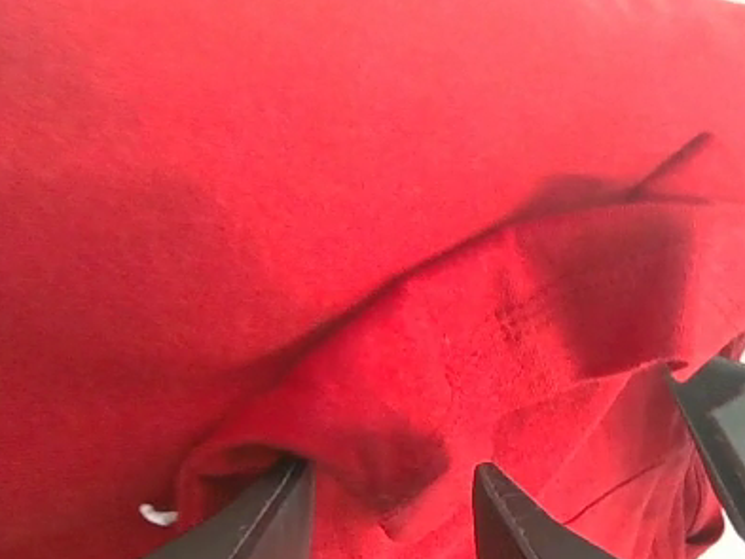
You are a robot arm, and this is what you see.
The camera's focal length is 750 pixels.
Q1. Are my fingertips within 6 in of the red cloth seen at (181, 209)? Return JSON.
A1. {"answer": true}

